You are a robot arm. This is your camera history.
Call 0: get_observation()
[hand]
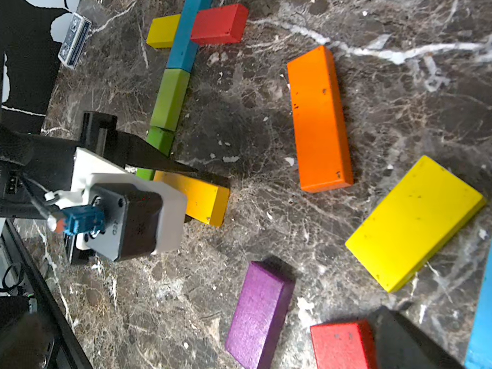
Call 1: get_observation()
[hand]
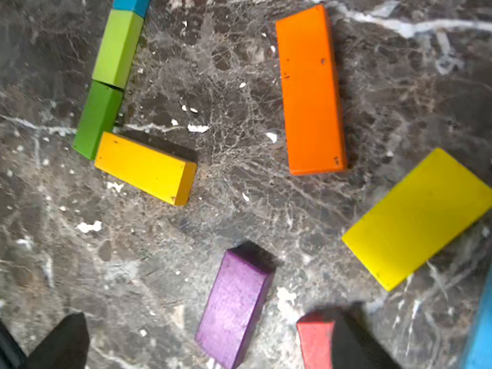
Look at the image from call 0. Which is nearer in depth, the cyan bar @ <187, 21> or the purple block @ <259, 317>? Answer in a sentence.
Weighing the cyan bar @ <187, 21> against the purple block @ <259, 317> for camera distance, the nearer is the purple block.
